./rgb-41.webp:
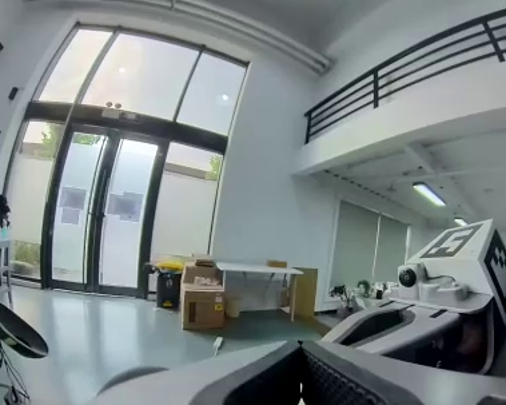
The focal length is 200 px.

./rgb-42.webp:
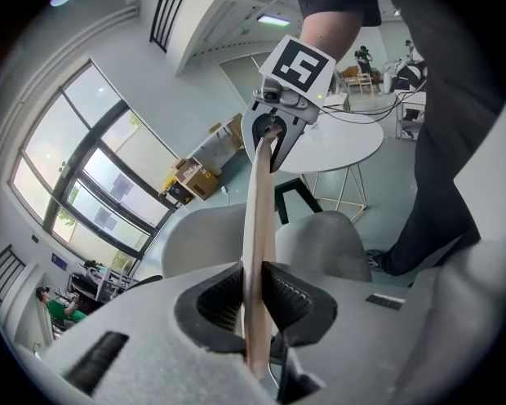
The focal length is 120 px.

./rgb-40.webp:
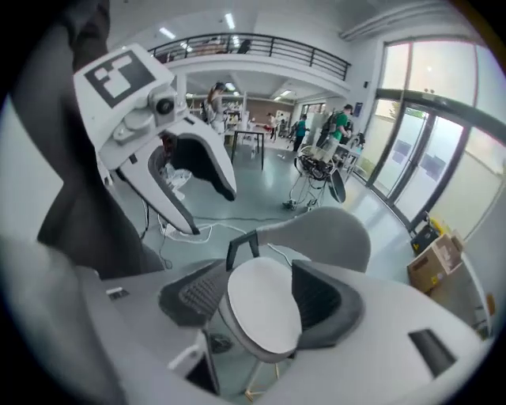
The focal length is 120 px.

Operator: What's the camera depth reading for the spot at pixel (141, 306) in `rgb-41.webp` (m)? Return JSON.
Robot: {"result_m": 2.36}
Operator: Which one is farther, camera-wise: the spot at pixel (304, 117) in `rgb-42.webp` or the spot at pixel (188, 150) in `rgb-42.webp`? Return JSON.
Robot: {"result": "spot at pixel (188, 150) in `rgb-42.webp`"}
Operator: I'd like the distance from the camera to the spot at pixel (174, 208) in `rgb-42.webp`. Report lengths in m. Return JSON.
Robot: {"result_m": 2.54}
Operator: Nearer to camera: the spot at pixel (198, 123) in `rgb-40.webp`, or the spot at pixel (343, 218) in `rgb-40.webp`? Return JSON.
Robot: {"result": "spot at pixel (198, 123) in `rgb-40.webp`"}
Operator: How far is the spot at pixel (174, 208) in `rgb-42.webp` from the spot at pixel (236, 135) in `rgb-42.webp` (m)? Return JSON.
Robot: {"result_m": 2.18}
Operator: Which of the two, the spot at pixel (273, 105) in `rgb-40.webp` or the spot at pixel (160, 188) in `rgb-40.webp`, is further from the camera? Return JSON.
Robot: {"result": "spot at pixel (273, 105) in `rgb-40.webp`"}
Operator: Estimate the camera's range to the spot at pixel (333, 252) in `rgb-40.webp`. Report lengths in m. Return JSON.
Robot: {"result_m": 0.39}
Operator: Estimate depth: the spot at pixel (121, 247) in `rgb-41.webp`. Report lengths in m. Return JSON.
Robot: {"result_m": 2.68}
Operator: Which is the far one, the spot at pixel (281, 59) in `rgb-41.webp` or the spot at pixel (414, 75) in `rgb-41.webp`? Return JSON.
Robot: {"result": "spot at pixel (281, 59) in `rgb-41.webp`"}
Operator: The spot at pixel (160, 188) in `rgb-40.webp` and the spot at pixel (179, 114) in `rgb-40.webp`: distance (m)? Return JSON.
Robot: {"result_m": 0.08}
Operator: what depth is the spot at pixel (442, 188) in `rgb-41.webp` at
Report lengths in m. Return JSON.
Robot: {"result_m": 2.59}
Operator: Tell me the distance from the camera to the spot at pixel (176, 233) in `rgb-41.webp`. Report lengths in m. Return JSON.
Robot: {"result_m": 2.93}
